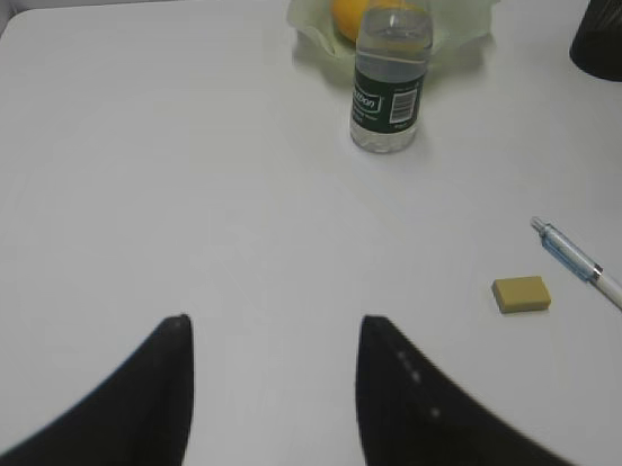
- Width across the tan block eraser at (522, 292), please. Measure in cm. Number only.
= 2.4
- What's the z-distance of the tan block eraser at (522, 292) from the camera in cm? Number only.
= 38.2
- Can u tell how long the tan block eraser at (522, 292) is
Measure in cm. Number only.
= 3.5
